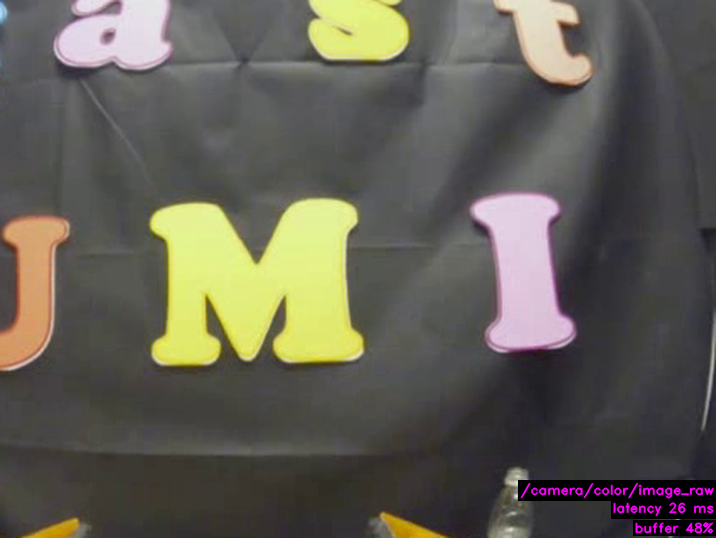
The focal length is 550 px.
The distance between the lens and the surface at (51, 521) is seven hundred sixty-four millimetres.
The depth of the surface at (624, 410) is nine hundred forty-two millimetres.
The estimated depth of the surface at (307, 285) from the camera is nine hundred twenty-two millimetres.
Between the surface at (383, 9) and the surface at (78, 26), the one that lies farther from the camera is the surface at (383, 9).
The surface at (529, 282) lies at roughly nine hundred fifty-seven millimetres from the camera.
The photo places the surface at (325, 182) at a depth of nine hundred sixty-one millimetres.
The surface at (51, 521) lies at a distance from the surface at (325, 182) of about eight hundred seventy-four millimetres.
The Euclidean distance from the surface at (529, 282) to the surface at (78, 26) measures one thousand thirty-five millimetres.
